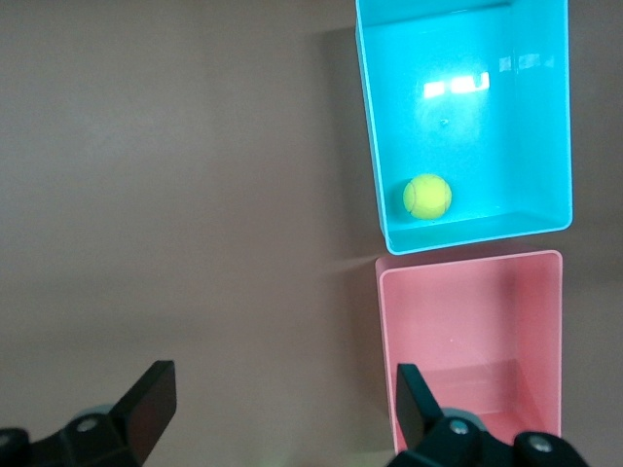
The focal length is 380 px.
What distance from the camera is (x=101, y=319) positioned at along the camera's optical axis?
2.023 ft

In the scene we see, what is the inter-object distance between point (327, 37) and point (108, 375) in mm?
646

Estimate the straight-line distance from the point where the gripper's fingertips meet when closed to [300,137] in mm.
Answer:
446

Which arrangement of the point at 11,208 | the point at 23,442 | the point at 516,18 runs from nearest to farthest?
the point at 23,442
the point at 516,18
the point at 11,208

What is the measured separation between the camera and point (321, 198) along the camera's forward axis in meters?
0.578

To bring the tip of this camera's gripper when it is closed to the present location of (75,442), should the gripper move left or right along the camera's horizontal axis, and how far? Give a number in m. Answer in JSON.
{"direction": "left", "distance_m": 0.052}

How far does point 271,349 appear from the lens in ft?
2.053

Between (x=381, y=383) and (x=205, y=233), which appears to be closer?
(x=205, y=233)

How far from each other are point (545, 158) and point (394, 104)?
22.0 cm

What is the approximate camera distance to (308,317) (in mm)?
615

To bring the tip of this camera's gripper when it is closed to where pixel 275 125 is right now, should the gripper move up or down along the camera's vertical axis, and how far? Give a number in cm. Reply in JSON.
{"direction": "up", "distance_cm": 22.1}

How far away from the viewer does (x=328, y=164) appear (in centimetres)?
56.8

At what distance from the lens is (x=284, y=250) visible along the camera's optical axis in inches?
23.35

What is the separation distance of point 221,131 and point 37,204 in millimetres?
312

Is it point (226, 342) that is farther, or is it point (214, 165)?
point (226, 342)

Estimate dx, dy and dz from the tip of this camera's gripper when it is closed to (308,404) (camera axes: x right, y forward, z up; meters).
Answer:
(0.001, 0.481, -0.232)

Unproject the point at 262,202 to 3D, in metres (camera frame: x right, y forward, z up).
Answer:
(-0.079, 0.579, 0.049)

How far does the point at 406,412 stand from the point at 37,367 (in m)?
0.728

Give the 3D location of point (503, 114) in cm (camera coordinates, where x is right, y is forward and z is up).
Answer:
(28.2, 55.5, 17.9)

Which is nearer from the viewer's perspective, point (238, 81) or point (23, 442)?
point (23, 442)

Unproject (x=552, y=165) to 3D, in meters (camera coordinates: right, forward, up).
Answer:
(0.319, 0.499, 0.093)

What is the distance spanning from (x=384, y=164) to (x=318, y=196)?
109mm

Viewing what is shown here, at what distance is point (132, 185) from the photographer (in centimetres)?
57.4

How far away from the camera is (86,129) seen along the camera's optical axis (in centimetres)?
55.9

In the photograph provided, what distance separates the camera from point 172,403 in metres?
0.147

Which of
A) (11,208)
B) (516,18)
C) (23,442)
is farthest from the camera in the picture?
(11,208)

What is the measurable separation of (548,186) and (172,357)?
63.2 cm
